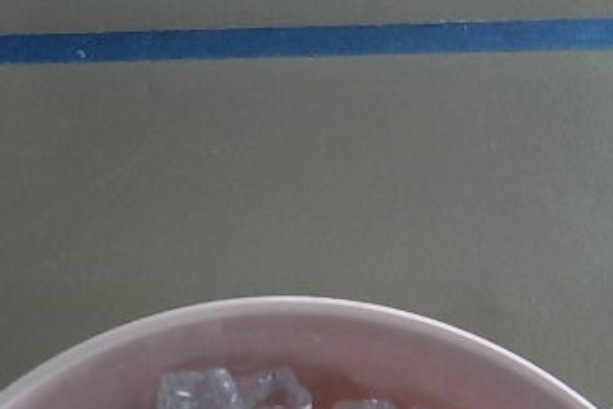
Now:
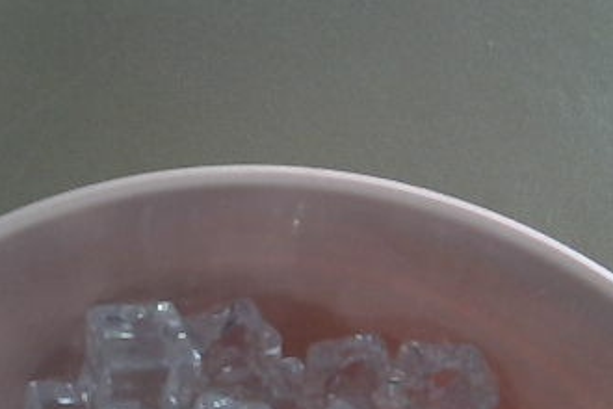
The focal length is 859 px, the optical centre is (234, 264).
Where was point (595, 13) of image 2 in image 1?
[582, 124]
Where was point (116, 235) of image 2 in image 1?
[201, 335]
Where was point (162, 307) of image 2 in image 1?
[218, 373]
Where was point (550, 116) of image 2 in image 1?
[540, 210]
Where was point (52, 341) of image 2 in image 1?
[131, 398]
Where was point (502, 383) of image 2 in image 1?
out of view
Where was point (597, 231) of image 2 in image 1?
[572, 310]
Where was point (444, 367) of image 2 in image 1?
out of view
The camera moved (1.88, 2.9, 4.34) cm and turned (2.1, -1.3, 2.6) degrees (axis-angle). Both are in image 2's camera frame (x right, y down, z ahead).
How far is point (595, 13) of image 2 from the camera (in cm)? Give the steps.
Match in image 1: (582, 124)
Lens distortion: small
Without the rotation = (582, 124) rotated by (-2.1, 1.3, -2.6) degrees = (597, 139)
Disparity in y = 139 - 13 = 126 px
Pixels from centre = 139 - 264 = -125 px
Depth = (focal length * move down - pixels from centre * move ahead) / disparity = (859 * 2.9 - (-125) * 4.34) / 126 = (2491.1 - (-542.5)) / 126 = 3033.6 / 126 = 24.1 cm
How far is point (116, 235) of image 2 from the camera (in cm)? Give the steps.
Match in image 1: (201, 335)
Lens distortion: small
Without the rotation = (201, 335) rotated by (-2.1, 1.3, -2.6) degrees = (224, 368)
Disparity in y = 368 - 235 = 133 px
Pixels from centre = 368 - 264 = 104 px
Depth = (focal length * move down - pixels from centre * move ahead) / disparity = (859 * 2.9 - 104 * 4.34) / 133 = (2491.1 - 451.36) / 133 = 2039.74 / 133 = 15.3 cm
